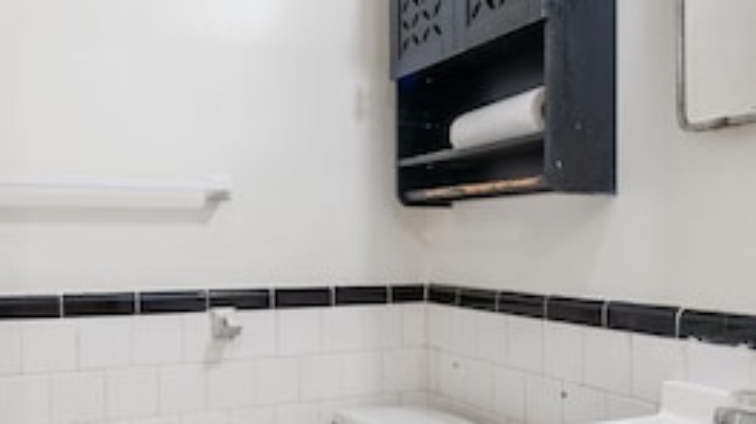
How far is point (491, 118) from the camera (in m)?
1.496
